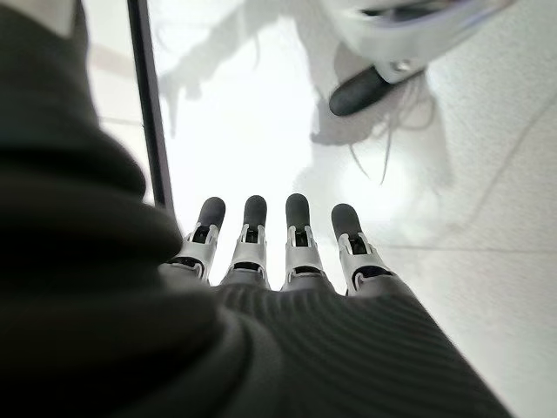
Taking depth into account, what's the distance between the spot at (x=194, y=210) and the spot at (x=145, y=111)? -> ~0.248 metres.
am i right that the spot at (x=449, y=86) is further from camera than the spot at (x=145, y=111)
(Y/N) -> N.
Find the depth of the spot at (x=194, y=210). -> ~0.649 metres.
So is the spot at (x=499, y=144) further from the camera than 1 metre, would you say? (Y/N) -> N.
